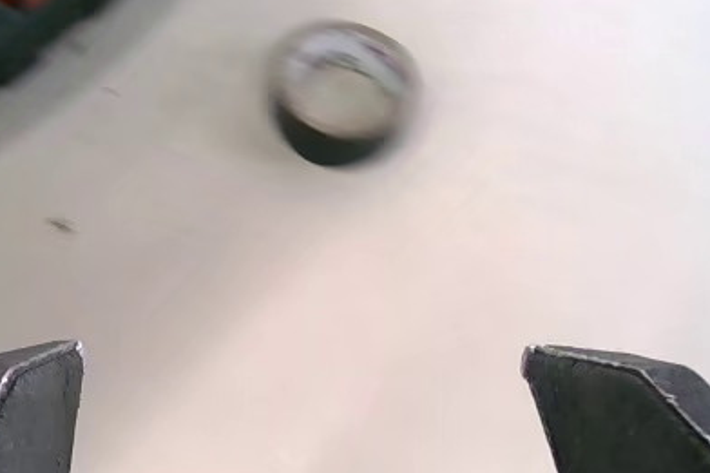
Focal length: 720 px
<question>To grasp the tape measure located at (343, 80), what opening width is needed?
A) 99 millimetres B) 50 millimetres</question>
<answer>B) 50 millimetres</answer>
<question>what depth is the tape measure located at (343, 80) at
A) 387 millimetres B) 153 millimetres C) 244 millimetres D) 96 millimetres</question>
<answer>C) 244 millimetres</answer>
